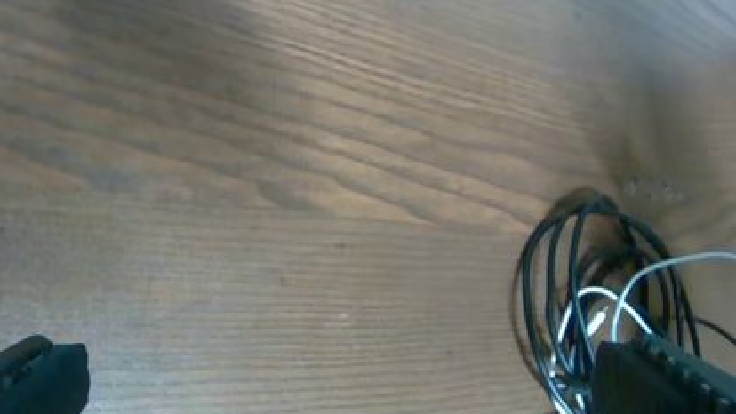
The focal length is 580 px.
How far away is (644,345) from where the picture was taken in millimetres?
92

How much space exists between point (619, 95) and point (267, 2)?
0.316m

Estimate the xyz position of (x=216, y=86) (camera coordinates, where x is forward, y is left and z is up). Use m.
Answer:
(0.281, 0.076, 0.060)

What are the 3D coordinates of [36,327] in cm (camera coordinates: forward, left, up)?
(22.4, 13.1, -4.8)

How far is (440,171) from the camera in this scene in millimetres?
356

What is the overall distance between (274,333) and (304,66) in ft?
0.463

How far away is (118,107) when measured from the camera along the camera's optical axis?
253 millimetres

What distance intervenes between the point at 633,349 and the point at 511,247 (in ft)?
0.953

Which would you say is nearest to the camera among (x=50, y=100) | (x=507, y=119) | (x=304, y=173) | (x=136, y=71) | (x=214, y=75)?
(x=50, y=100)

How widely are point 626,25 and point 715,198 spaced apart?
0.179 m

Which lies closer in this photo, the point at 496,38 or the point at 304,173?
the point at 304,173

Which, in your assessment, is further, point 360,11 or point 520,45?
point 520,45

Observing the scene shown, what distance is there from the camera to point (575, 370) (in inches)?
15.12

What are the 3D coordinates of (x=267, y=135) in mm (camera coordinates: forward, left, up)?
(293, 52, 37)

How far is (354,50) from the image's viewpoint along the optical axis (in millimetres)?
333

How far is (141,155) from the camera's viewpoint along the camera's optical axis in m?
0.256

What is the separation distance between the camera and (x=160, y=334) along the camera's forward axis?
251mm

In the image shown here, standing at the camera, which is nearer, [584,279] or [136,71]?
[136,71]

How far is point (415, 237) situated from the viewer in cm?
33.8

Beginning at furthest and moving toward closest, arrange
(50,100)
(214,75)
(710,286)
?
(710,286) > (214,75) > (50,100)

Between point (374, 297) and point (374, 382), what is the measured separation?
0.043 meters

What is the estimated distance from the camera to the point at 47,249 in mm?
230

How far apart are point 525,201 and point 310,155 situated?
0.538 feet
